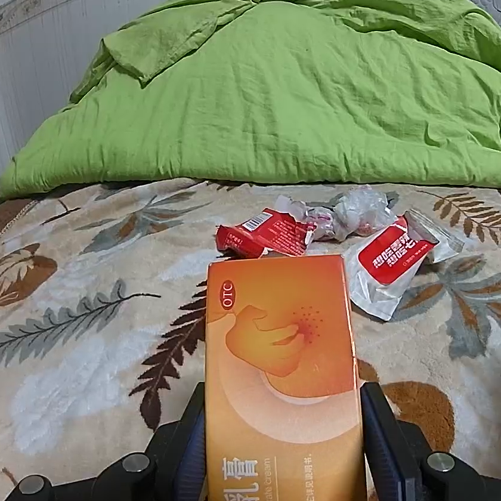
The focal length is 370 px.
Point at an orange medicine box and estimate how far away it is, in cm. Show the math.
Position in the image: (284, 412)
Opposite edges: (206, 419), (360, 411)
Span in pixels = √((360 - 206)² + (419 - 411)²) = 154 px
Physical span ≈ 4.4 cm
Depth = focal length · physical span / span in pixels = 370 · 4.4 / 154 = 10.6 cm
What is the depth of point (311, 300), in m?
0.113
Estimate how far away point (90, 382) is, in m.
0.218
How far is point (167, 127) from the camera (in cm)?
49.2
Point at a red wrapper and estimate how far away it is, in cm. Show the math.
Position in the image: (270, 232)
Opposite edges: (215, 235), (313, 230)
Span in pixels = √((313 - 215)² + (235 - 230)²) = 98 px
Physical span ≈ 9.4 cm
Depth = focal length · physical span / span in pixels = 370 · 9.4 / 98 = 35.5 cm
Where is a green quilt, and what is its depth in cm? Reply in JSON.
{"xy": [380, 76], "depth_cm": 53.2}
